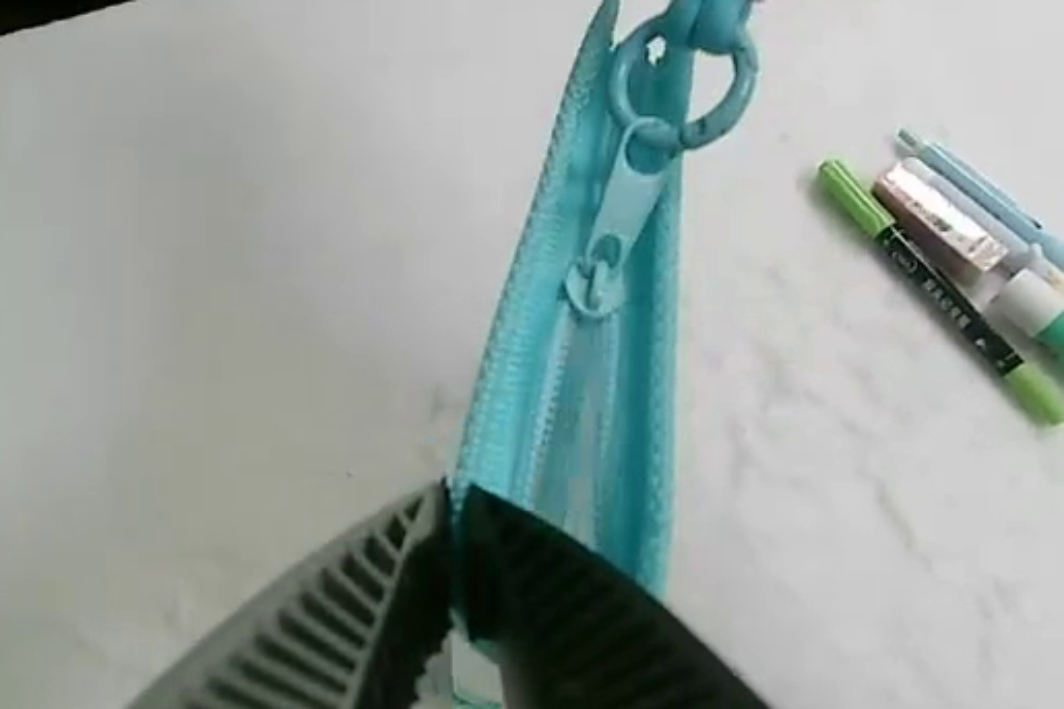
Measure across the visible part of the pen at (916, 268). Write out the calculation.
Physical size ≈ 13.0 cm
Endpoints: (820, 167), (1061, 420)
Size in the image = √((1061 - 820)² + (420 - 167)²) = 349 px
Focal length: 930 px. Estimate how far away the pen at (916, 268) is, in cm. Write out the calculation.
Distance from the camera = focal length · physical size / size in the image = 930 · 13.0 / 349 = 34.6 cm
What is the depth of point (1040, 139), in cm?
38.5
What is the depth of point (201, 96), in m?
0.45
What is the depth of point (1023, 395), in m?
0.34
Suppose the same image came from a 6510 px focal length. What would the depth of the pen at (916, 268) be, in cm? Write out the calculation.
Distance from the camera = focal length · physical size / size in the image = 6510 · 13.0 / 349 = 242.5 cm
